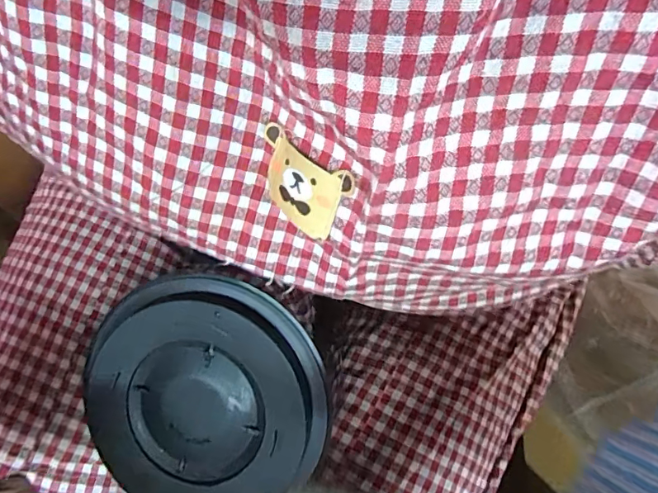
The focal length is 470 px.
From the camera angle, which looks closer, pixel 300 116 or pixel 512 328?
pixel 300 116

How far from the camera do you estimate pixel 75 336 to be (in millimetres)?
284

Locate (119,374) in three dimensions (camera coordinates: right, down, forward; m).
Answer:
(-0.104, 0.062, 0.232)

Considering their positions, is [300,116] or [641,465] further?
[641,465]

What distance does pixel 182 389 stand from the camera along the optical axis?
0.233m

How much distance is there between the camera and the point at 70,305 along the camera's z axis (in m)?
0.290

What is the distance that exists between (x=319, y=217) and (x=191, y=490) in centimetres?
15.3

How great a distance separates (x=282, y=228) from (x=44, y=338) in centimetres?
18.4

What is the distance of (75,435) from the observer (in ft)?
0.911

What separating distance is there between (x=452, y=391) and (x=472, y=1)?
25.8 centimetres

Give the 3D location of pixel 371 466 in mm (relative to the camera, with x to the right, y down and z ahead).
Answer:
(24, 130, 297)

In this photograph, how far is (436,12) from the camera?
12.5 cm

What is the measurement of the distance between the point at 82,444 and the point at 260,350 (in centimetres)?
14.4

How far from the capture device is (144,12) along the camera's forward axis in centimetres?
15.7

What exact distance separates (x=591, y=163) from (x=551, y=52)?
44 millimetres

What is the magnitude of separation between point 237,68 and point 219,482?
0.192 meters

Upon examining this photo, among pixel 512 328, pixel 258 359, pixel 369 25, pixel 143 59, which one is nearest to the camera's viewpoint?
pixel 369 25

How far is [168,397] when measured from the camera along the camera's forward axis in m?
0.234

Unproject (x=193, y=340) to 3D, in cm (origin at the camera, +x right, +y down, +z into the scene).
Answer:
(-6.6, 4.4, 22.7)

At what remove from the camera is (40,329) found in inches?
11.24

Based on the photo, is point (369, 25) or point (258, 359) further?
point (258, 359)

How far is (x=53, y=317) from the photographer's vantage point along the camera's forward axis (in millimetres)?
288

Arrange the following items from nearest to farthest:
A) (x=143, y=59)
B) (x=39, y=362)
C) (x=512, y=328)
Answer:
(x=143, y=59), (x=39, y=362), (x=512, y=328)
